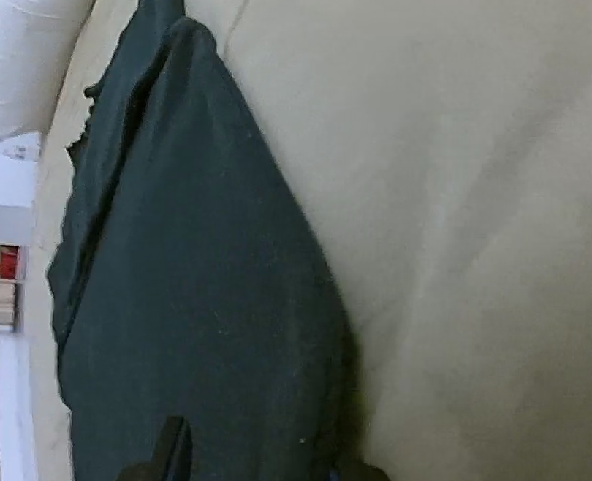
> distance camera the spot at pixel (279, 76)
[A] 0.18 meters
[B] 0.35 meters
A
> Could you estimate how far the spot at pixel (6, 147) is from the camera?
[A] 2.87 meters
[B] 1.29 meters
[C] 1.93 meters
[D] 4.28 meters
C
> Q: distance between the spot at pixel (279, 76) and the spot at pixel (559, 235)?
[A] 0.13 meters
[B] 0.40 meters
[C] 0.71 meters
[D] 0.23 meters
A
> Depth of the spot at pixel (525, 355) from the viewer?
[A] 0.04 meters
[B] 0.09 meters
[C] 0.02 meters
B
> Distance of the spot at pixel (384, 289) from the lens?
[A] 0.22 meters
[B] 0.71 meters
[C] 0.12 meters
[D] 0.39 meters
C
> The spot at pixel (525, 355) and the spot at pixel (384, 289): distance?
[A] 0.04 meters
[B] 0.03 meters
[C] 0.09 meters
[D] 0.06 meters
A
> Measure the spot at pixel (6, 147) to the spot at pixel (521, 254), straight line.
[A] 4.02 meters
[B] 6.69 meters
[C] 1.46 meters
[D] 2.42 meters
D
